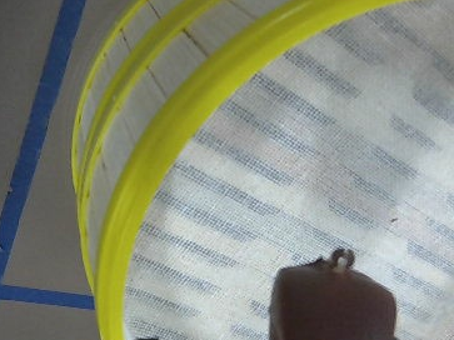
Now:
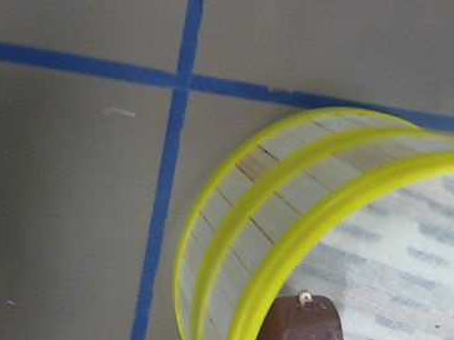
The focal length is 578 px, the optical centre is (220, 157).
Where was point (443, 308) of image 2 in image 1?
[413, 205]
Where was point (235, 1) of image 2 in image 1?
out of view
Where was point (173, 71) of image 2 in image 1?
out of view
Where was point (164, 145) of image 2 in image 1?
out of view
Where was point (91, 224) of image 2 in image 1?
out of view
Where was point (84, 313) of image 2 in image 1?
out of view
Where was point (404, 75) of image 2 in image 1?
out of view
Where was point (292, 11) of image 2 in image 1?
out of view
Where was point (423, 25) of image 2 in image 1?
out of view
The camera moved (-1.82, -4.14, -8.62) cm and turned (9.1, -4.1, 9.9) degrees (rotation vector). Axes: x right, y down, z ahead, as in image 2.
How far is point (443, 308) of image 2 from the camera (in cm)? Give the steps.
Same point in image 1: (413, 205)
Lens distortion: small
With the camera's turn undone = (413, 205) rotated by (-9.1, 4.1, -9.9) degrees = (479, 262)
Disparity in y = 262 − 308 = -46 px
Pixels from centre = 262 − 157 = 105 px
Depth = (focal length × move down − pixels from centre × move ahead) ÷ disparity = (578 × (-4.14) − 105 × (-8.62)) ÷ (-46) = (-2392.92 − (-905.1)) ÷ (-46) = -1487.82 ÷ (-46) = 32.3 cm
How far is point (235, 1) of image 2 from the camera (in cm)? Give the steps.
Same point in image 1: out of view, so can't triangulate
Estimated depth ≈ 33.9 cm
